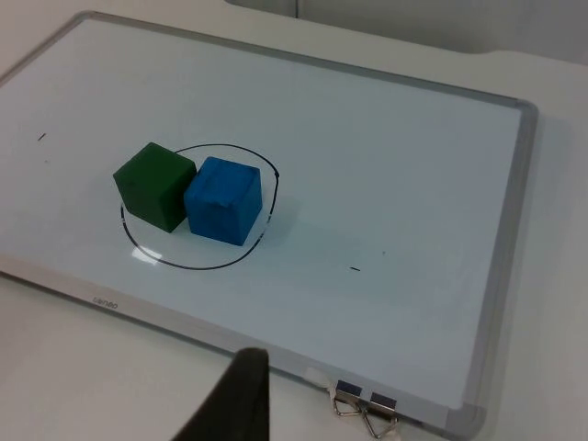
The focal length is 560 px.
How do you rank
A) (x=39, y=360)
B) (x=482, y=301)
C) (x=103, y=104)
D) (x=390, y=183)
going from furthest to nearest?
(x=103, y=104) > (x=390, y=183) > (x=482, y=301) > (x=39, y=360)

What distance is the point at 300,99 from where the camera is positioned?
62.1cm

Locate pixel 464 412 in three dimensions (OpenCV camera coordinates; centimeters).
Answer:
(11.8, 12.1, 38.7)

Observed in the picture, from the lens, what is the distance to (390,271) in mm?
467

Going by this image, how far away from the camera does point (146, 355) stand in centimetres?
42.3

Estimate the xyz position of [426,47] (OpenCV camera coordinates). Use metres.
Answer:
(0.167, -0.236, 0.702)

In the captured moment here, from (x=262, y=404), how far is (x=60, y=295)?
40.2 centimetres

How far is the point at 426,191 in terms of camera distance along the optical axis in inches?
20.77

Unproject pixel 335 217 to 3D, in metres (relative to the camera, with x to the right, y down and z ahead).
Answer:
(0.039, -0.017, 0.506)

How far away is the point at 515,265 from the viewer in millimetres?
476

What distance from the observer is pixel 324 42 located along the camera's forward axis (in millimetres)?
708

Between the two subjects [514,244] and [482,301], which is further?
[514,244]

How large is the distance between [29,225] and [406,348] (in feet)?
1.125

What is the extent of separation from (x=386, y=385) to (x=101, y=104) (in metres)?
0.432

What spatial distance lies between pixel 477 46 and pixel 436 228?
0.350 metres

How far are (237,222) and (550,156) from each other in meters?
0.329

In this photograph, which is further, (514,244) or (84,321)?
(514,244)

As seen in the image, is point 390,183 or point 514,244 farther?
point 390,183

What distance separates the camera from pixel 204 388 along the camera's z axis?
405 mm

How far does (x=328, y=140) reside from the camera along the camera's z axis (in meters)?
0.576

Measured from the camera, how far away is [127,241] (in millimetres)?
490

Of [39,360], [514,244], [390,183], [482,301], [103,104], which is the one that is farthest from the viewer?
[103,104]

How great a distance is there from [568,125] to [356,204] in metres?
0.261
